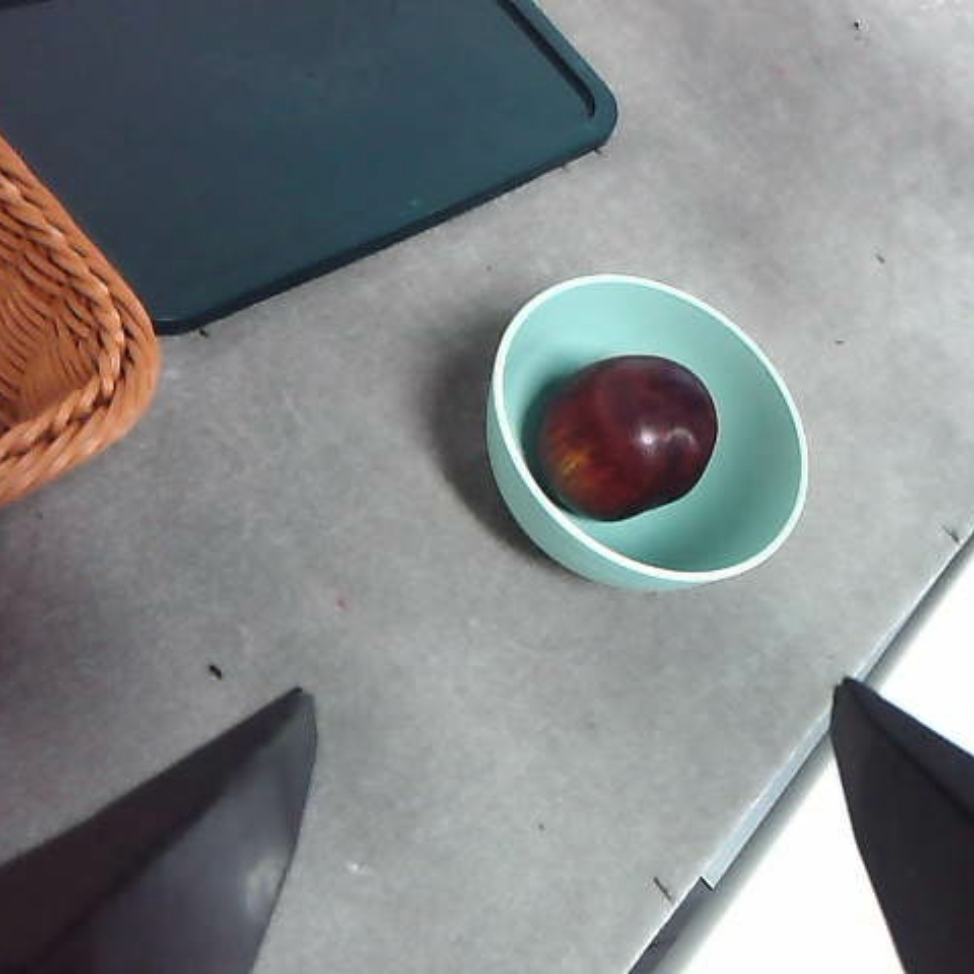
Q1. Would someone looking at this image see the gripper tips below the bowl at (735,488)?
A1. yes

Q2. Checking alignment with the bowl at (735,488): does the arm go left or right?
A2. right

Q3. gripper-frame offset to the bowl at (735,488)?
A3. right 6.0 cm, down 5.3 cm, forward 22.7 cm

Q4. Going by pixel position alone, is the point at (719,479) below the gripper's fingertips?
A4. no

